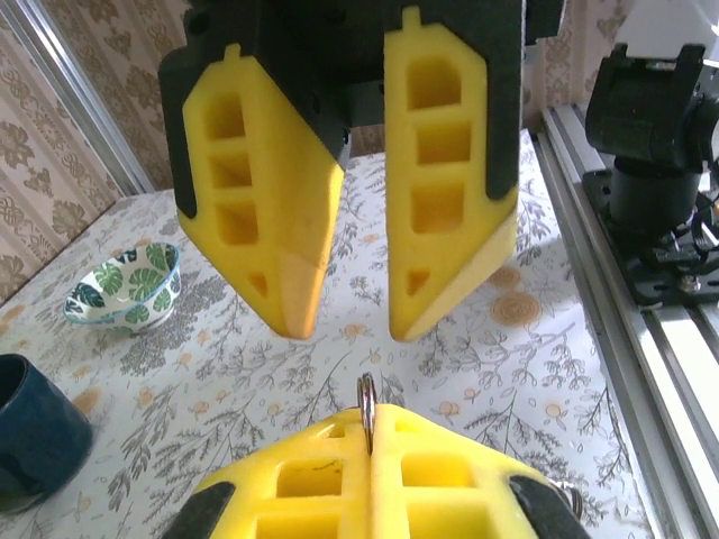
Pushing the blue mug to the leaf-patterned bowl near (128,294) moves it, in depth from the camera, farther
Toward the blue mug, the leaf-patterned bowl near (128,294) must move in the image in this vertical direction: down.
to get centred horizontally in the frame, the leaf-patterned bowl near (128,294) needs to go right.
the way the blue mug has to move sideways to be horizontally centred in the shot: right.
